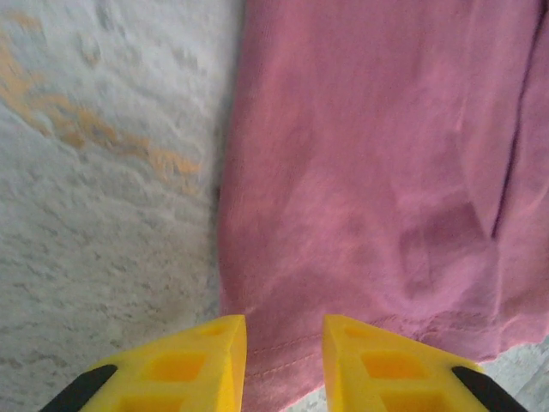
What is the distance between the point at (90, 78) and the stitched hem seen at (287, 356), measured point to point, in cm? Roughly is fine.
Roughly 11 cm in a straight line.
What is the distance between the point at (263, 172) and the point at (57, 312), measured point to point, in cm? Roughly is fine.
Roughly 7 cm in a straight line.
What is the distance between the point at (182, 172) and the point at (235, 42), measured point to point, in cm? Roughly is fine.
Roughly 4 cm in a straight line.
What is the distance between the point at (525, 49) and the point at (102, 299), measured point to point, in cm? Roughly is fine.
Roughly 21 cm in a straight line.
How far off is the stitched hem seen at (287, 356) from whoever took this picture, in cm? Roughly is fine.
About 12 cm.
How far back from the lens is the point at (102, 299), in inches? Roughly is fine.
The depth is 4 in.
